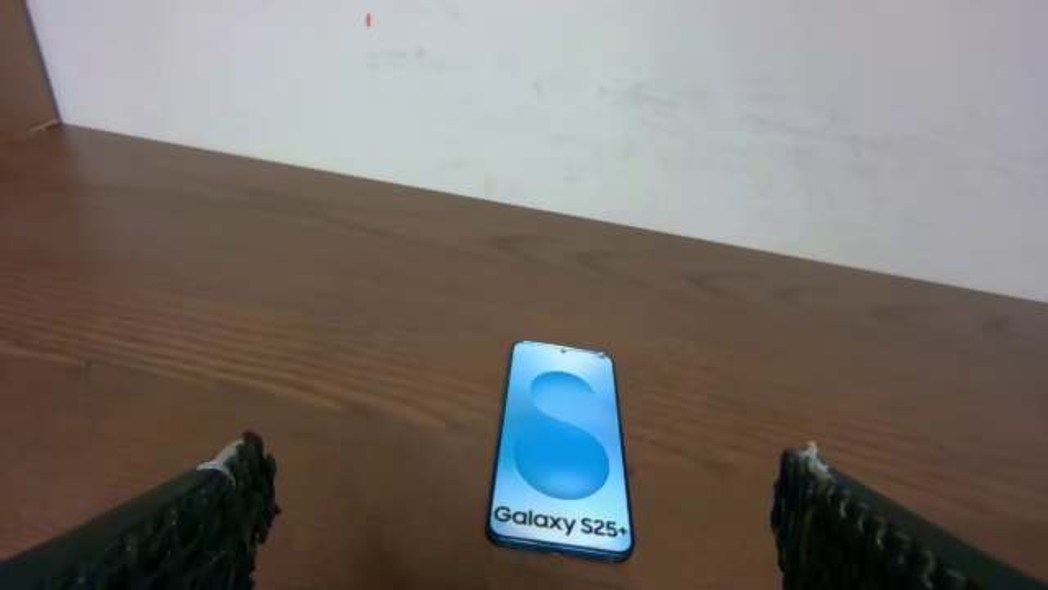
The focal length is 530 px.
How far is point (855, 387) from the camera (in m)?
0.424
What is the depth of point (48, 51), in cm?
55.9
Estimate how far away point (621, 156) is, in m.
0.578
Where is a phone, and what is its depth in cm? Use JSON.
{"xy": [559, 507], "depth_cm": 27.6}
